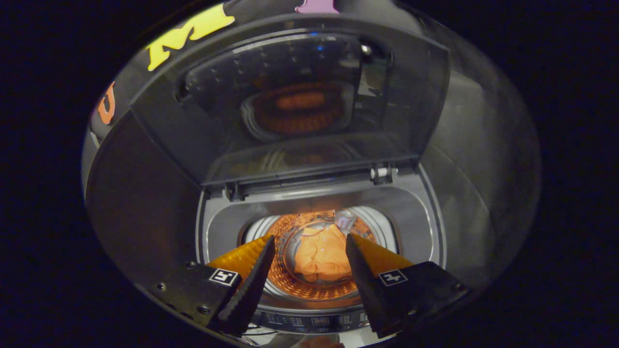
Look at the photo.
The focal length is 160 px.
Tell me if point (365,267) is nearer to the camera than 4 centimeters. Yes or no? No
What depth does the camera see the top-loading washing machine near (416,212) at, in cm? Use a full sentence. Looking through the camera, the top-loading washing machine near (416,212) is about 17.1 centimeters away.
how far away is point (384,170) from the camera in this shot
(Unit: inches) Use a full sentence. The camera is separated from point (384,170) by 6.9 inches.
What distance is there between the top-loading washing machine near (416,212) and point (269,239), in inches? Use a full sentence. The distance of the top-loading washing machine near (416,212) from point (269,239) is about 7.3 inches.
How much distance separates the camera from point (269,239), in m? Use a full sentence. In this image, the depth of point (269,239) is roughly 0.134 meters.
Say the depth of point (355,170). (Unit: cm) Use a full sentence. Point (355,170) sits 18.7 centimeters from the camera.
